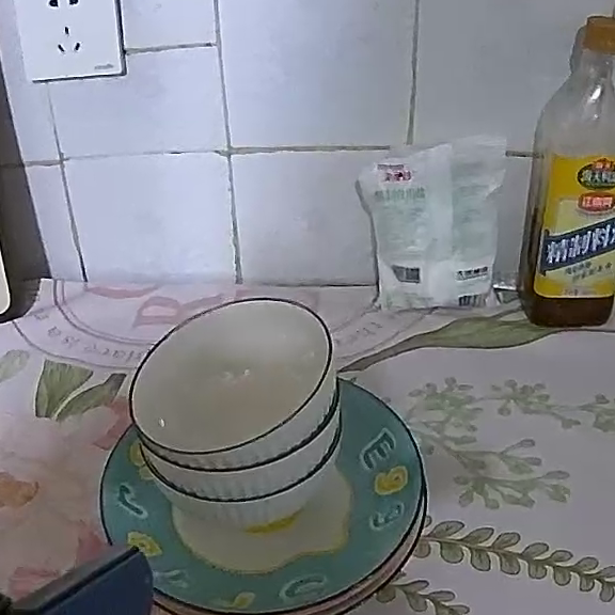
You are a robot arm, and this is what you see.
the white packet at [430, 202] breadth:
10 centimeters
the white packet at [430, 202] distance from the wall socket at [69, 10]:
34 centimeters
